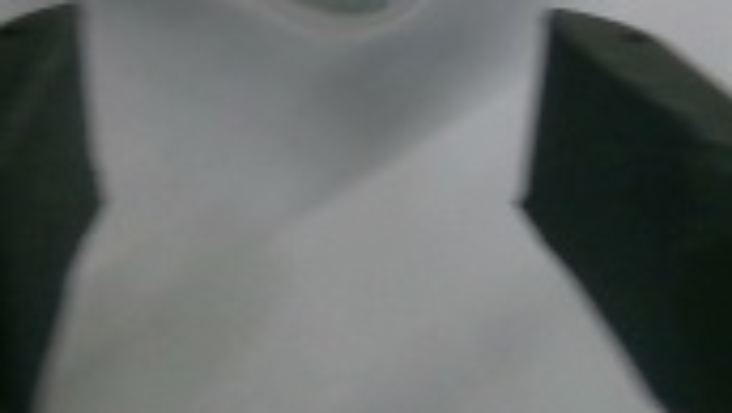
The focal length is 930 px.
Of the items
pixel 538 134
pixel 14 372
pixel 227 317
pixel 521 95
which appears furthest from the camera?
pixel 521 95

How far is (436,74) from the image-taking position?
0.156 m

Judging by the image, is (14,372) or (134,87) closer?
(14,372)

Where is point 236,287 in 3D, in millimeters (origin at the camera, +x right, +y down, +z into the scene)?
(-18, 11, 131)

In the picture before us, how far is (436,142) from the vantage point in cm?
15.0

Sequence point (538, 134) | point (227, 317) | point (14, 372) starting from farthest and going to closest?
point (227, 317), point (538, 134), point (14, 372)

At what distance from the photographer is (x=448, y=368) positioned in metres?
0.134

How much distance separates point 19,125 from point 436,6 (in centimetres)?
10.0

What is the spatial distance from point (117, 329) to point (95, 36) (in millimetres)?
49

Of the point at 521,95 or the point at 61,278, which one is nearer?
the point at 61,278

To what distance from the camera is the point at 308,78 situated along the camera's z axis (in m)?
0.149

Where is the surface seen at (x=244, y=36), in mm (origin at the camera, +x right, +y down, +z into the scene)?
(-20, -28, 150)

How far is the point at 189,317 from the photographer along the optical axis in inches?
5.01

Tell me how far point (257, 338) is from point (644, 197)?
0.060 m

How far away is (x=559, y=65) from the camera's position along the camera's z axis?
10.0 cm

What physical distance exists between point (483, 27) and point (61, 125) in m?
0.092

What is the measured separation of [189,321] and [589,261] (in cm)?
5.5

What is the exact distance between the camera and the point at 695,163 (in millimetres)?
82

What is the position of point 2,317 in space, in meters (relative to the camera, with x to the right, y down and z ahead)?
(-0.031, 0.009, 0.076)

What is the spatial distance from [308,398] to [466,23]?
72 millimetres

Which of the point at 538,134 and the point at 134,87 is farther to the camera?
the point at 134,87

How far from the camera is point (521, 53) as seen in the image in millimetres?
163

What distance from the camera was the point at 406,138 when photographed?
0.149 metres
